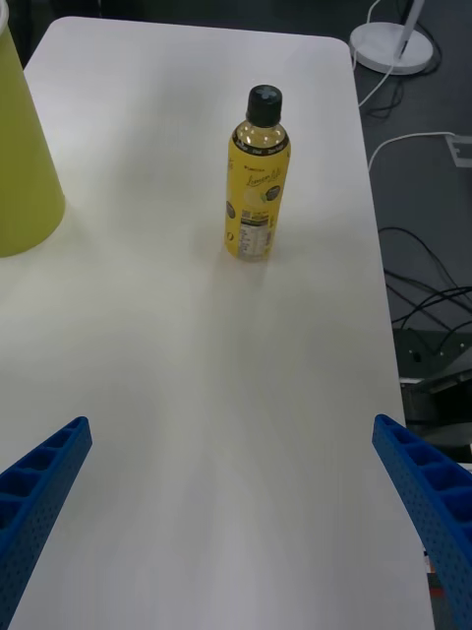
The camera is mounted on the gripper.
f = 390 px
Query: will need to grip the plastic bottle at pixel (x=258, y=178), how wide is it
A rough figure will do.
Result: Approx. 2 inches
